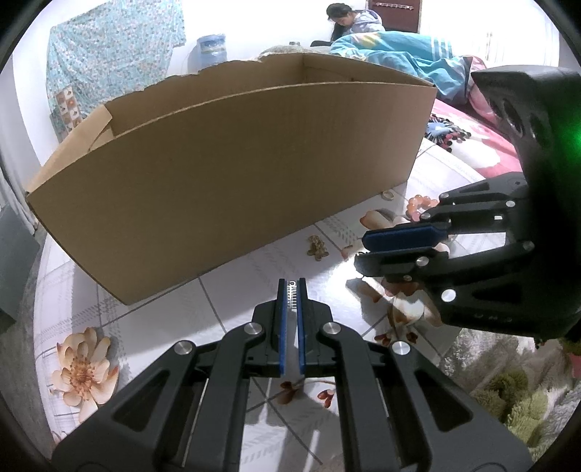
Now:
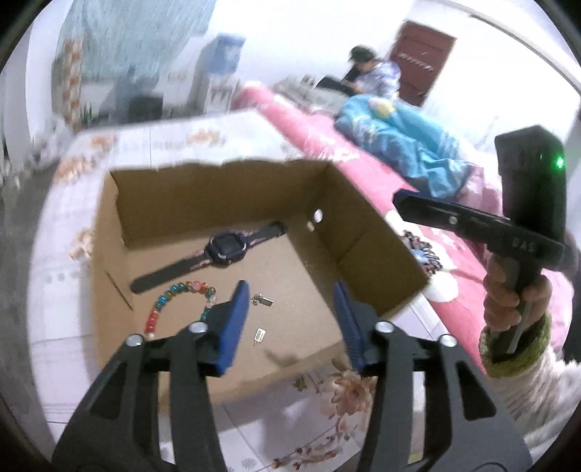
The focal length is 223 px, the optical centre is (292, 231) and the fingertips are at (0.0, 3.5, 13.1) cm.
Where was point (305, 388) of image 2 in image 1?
[325, 255]
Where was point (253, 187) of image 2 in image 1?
[236, 86]
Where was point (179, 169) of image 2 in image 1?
[161, 84]
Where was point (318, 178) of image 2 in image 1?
[298, 69]
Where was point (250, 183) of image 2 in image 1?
[231, 83]
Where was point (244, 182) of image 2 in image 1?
[225, 82]
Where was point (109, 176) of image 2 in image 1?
[102, 105]
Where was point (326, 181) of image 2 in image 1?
[305, 68]
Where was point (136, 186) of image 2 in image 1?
[127, 108]
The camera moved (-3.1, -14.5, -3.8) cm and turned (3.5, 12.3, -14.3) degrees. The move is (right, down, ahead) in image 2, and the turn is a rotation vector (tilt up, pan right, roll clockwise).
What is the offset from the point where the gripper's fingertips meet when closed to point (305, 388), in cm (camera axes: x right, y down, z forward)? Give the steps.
Same point in image 1: (325, 255)
Lens distortion: too large to triangulate
Estimated depth ≈ 20.1 cm
Right of the camera ≈ 1.4 cm
Down from the camera ≈ 17.2 cm
From the fingertips = (right, down, depth) - fingertips = (1.4, 17.2, 20.1) - (0.0, 3.5, 13.1) = (1.4, 13.7, 7.0) cm
Is that point where the fingertips would close? no
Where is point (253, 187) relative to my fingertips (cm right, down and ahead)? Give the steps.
Same point in image 1: (236, 86)
Lens distortion: too large to triangulate
Estimated depth ≈ 28.6 cm
Right of the camera ≈ -5.1 cm
Down from the camera ≈ -5.8 cm
From the fingertips = (right, down, depth) - fingertips = (-5.1, -5.8, 28.6) - (0.0, 3.5, 13.1) = (-5.1, -9.3, 15.5) cm
Is that point where the fingertips would close? no
